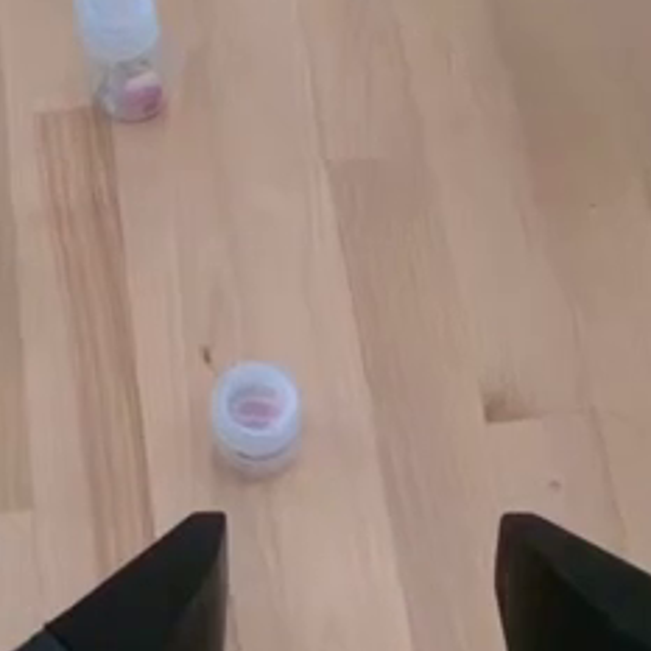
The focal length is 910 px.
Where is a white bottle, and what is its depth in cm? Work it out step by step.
Position in the image: (118, 18)
Opposite edges: (87, 51), (157, 41)
Apparent size = sqrt((157 - 87)^2 + (51 - 41)^2) = 71 px
Actual size: about 2.8 cm
Distance = focal length * actual size / apparent size = 910 * 2.8 / 71 = 35.9 cm
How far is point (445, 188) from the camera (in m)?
0.408
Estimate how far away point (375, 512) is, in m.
0.365
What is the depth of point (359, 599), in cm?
35.6
